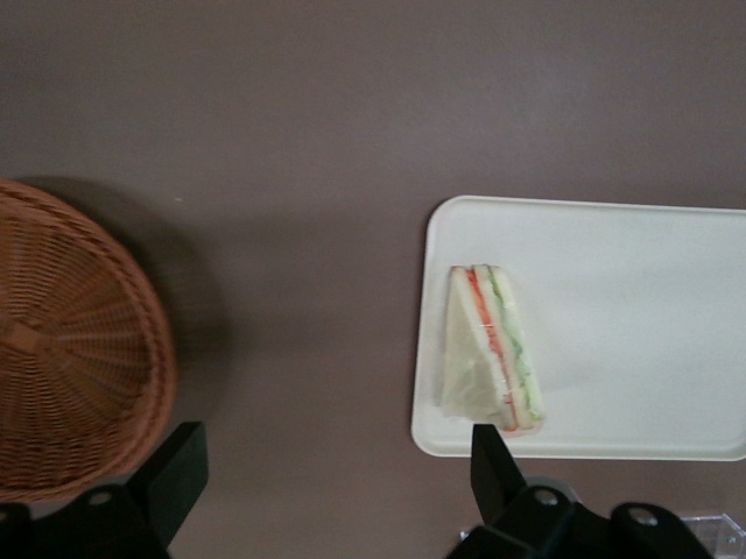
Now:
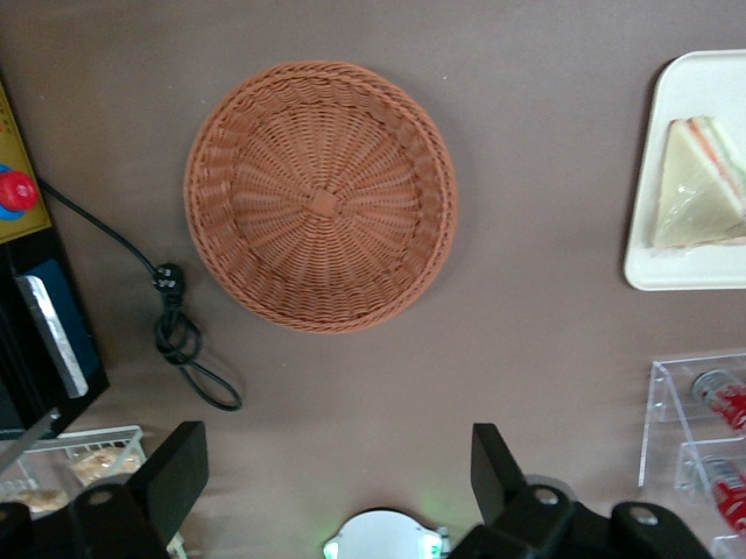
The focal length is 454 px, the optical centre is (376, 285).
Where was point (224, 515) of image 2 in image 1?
out of view
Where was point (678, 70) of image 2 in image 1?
[453, 212]
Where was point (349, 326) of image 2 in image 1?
[44, 498]
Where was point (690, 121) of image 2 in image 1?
[471, 270]
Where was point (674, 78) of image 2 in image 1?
[449, 221]
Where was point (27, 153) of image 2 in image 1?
out of view
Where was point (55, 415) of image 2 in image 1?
out of view
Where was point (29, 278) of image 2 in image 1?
out of view
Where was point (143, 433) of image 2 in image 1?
out of view
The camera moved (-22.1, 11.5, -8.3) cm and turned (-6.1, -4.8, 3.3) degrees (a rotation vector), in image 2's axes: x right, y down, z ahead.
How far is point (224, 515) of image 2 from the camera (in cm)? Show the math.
Same point in image 1: out of view, so can't triangulate
Depth by eye: about 72.5 cm
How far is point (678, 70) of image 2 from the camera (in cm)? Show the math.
Same point in image 1: (453, 212)
Lens distortion: small
With the camera's turn undone = (453, 212) rotated by (6.1, 4.8, -3.3) degrees = (489, 154)
Parallax in x = 489 - 678 = -189 px
Pixels from centre = 489 - 376 = 113 px
Depth = (focal length * move right - pixels from centre * move ahead) / parallax = (454 * (-22.1) - 113 * (-8.3)) / (-189) = (-10033.4 - (-937.9)) / (-189) = -9095.5 / (-189) = 48.1 cm
